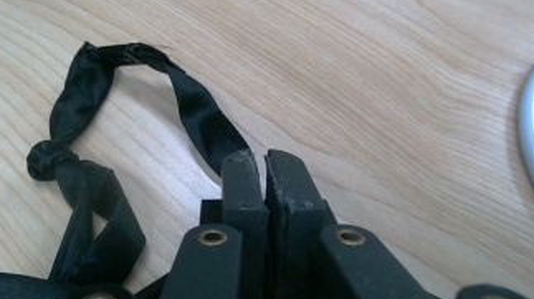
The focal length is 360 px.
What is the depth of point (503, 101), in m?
0.126
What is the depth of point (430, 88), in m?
0.131
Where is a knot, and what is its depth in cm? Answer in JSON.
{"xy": [50, 152], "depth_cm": 12.2}
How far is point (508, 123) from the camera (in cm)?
12.1
